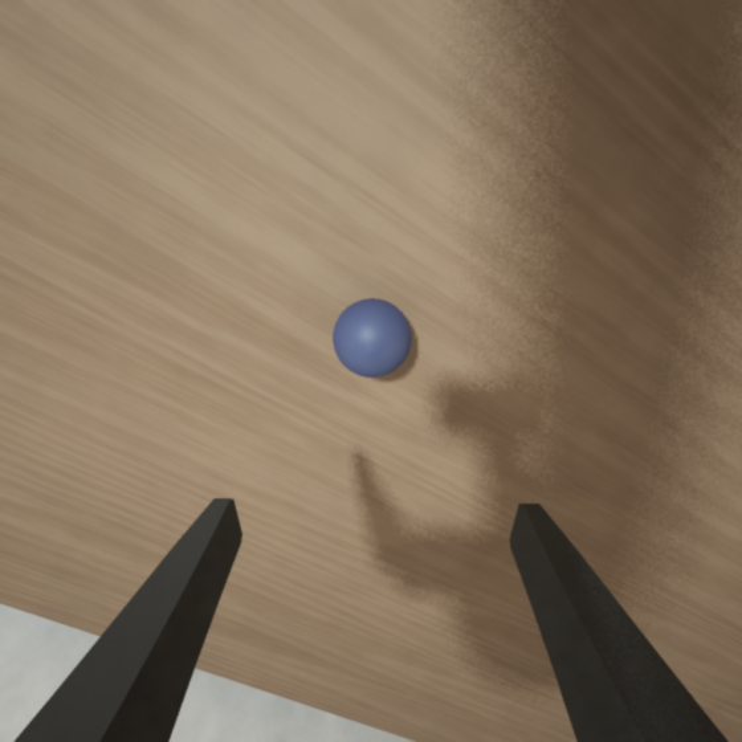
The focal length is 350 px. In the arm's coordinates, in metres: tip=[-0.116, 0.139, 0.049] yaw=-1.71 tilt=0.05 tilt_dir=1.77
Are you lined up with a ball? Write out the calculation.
Ball: at (371, 338)
Spot straight below the gripper: (384, 374)
Gap right in the image ≈ -0.005 m
Gap up in the image ≈ 0.024 m
Image right, in the arm's axes = (cos(yaw), sin(yaw)) = (cos(-1.71), sin(-1.71)) = (-0.139, -0.990)
Image up, in the arm's axes = (-sin(yaw), cos(yaw)) = (0.990, -0.139)
Move = gap right × image right + gap up × image up = -0.005 × (-0.139, -0.990) + 0.024 × (0.990, -0.139) = (0.024, 0.002) m
Goal = tip + move = (-0.116, 0.139) + (0.024, 0.002) = (-0.092, 0.141) m
Distance to move = √(0.024² + 0.002²) = 0.024 m
Lined up (within 0.02 m)? 0.024 ≥ 0.02, so no
